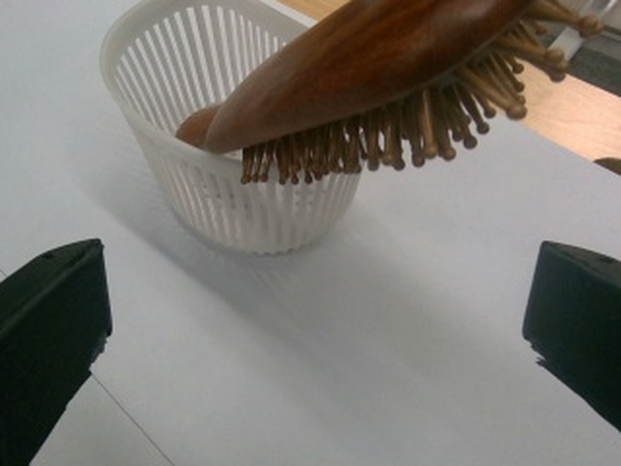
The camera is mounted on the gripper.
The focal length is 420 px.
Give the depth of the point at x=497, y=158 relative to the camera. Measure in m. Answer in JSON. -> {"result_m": 0.288}
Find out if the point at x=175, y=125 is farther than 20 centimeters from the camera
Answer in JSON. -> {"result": true}
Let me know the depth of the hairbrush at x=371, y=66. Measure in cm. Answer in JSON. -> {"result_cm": 8.2}
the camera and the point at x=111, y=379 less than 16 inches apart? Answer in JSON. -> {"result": true}
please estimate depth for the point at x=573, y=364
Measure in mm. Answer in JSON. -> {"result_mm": 84}
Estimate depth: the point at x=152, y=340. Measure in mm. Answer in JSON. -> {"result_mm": 219}
